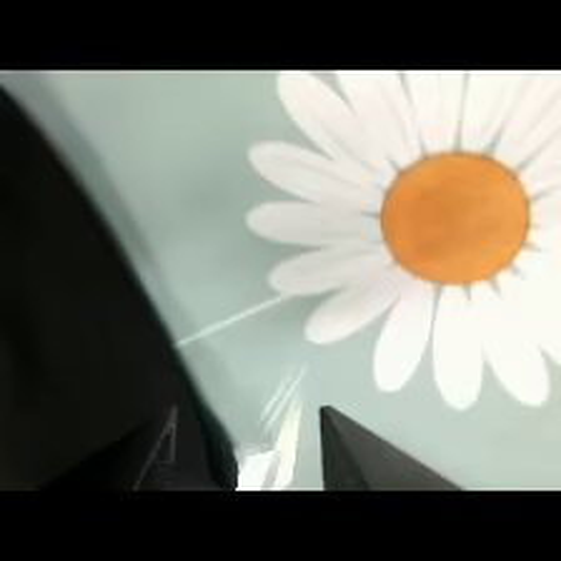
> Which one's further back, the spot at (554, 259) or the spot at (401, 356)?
The spot at (401, 356)
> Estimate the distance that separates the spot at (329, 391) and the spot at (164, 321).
74 millimetres
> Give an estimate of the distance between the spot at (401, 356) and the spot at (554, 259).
58 millimetres
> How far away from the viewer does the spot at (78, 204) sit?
227 millimetres
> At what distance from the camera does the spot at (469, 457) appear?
208 millimetres
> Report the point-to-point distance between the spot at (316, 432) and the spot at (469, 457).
58 millimetres
